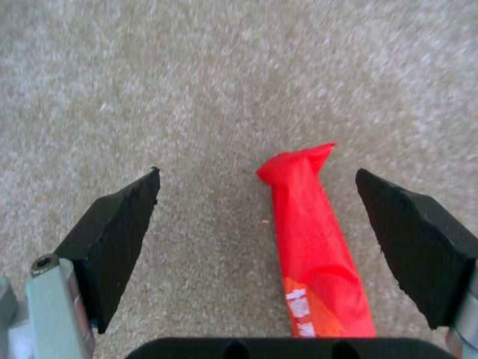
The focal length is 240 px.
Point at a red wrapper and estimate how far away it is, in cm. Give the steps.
Pixel: (327, 303)
Edge pixels: (279, 255), (345, 240)
Apparent size = sqrt((345 - 279)**2 + (255 - 240)**2) = 68 px
Actual size ~ 4.0 cm
Distance = focal length * actual size / apparent size = 240 * 4.0 / 68 = 14.1 cm
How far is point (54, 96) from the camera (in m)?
0.201
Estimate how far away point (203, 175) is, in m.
0.183
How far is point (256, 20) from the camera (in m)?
0.207
